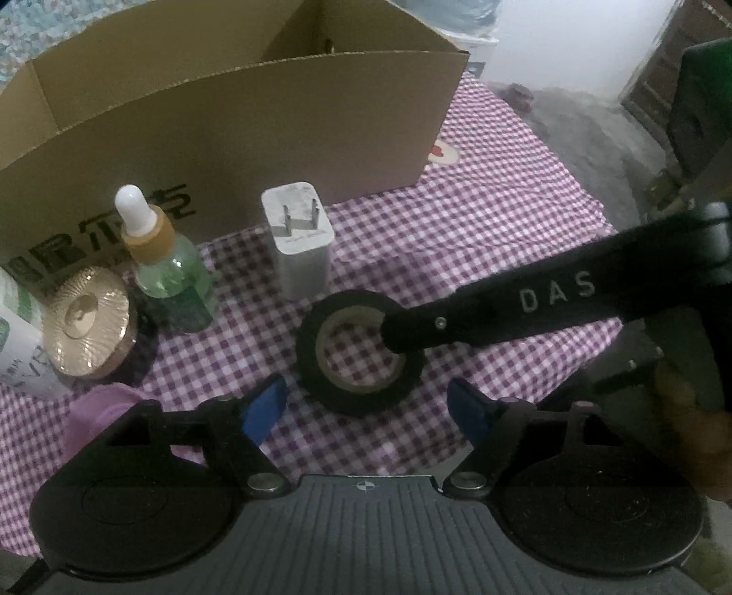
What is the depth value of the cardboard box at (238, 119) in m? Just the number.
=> 0.123
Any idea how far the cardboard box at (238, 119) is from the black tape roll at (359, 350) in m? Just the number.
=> 0.122
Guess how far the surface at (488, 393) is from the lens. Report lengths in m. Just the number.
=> 0.173
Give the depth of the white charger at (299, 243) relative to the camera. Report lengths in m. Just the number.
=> 0.141
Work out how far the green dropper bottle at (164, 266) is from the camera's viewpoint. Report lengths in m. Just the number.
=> 0.114
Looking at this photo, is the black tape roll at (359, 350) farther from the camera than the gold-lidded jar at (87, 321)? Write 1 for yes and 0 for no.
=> 1
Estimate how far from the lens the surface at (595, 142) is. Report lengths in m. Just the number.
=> 1.284
